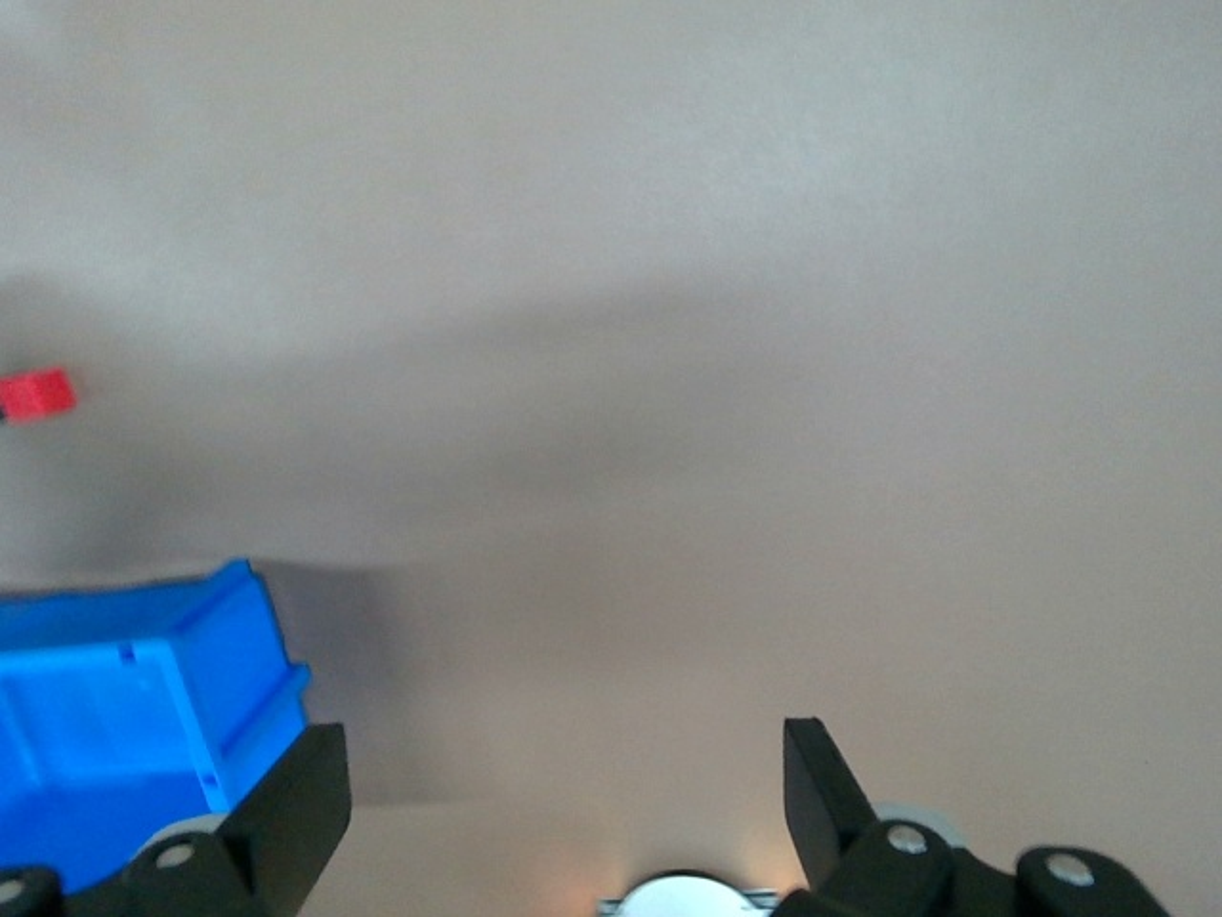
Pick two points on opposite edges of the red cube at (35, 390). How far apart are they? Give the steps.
True span ≈ 4.2 cm
Opposite edges: (32, 370), (40, 419)
Span in the image = √((40 − 32)² + (419 − 370)²) = 50 px
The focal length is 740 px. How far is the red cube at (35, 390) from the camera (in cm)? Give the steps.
Depth = focal length × true span ÷ span in the image = 740 × 4.2 ÷ 50 = 62.2 cm
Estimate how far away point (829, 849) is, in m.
0.12
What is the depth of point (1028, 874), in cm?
9.5
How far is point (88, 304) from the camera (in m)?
0.63
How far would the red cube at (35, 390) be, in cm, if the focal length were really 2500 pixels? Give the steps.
Depth = focal length × true span ÷ span in the image = 2500 × 4.2 ÷ 50 = 210.0 cm
